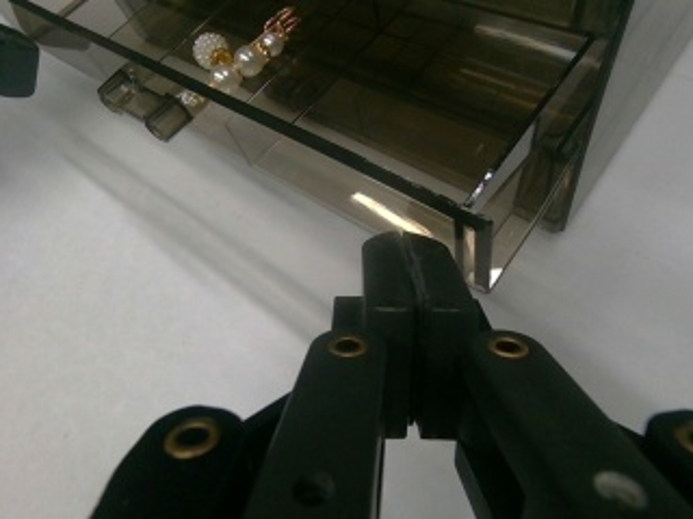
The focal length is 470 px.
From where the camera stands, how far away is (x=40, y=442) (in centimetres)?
15.7

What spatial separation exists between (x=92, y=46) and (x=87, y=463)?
145 mm

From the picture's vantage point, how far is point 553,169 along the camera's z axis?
0.119 m

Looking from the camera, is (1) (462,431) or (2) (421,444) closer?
(1) (462,431)

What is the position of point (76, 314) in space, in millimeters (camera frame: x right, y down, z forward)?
(-101, 21, 179)

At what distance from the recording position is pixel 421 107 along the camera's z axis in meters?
0.185

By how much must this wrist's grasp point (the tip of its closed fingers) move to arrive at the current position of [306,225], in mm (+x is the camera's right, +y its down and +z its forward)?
(-27, -19, 62)

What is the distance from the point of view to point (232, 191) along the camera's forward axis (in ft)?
0.625

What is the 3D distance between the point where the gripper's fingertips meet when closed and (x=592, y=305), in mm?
64

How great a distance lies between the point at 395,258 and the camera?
9.4 centimetres

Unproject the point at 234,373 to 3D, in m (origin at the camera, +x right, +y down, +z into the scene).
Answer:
(-0.036, 0.036, 0.152)

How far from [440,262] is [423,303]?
15 mm

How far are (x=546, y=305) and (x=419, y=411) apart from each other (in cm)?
7.6

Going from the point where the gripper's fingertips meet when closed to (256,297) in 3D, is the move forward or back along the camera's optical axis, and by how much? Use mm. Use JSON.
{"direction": "forward", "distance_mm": 52}

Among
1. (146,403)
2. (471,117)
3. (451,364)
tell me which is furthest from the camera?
(471,117)

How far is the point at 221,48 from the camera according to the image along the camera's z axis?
21.4 cm

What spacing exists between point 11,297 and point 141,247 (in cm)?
5.6

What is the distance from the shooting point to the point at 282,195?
183mm

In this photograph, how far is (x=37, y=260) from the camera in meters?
0.197

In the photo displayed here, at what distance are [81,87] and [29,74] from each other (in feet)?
0.197

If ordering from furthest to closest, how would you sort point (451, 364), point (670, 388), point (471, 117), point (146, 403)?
1. point (471, 117)
2. point (146, 403)
3. point (670, 388)
4. point (451, 364)

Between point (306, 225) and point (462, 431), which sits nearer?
point (462, 431)

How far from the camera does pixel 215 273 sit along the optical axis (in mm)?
173

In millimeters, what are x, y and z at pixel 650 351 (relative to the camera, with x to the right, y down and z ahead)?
(83, 25, 125)

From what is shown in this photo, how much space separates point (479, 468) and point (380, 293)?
1.23 inches

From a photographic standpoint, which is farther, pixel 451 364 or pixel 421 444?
pixel 421 444

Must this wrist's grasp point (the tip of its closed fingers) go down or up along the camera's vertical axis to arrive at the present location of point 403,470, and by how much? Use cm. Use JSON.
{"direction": "down", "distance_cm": 5.1}
